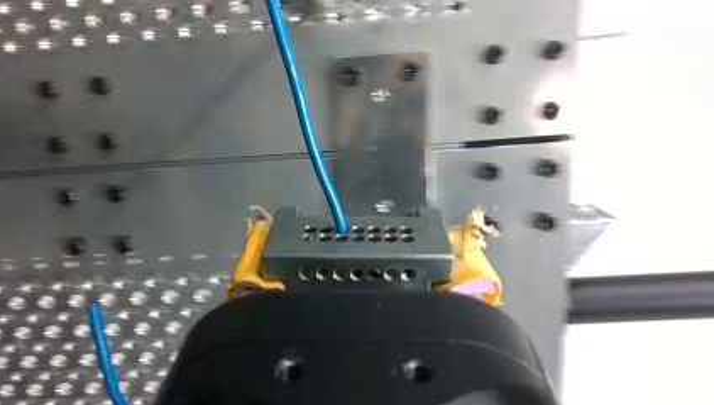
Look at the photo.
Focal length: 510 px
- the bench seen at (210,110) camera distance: 28.2 centimeters.
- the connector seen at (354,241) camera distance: 11.9 centimeters.
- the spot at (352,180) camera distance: 28.1 centimeters.
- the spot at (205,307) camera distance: 30.8 centimeters.
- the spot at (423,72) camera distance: 26.6 centimeters.
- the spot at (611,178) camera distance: 30.6 centimeters.
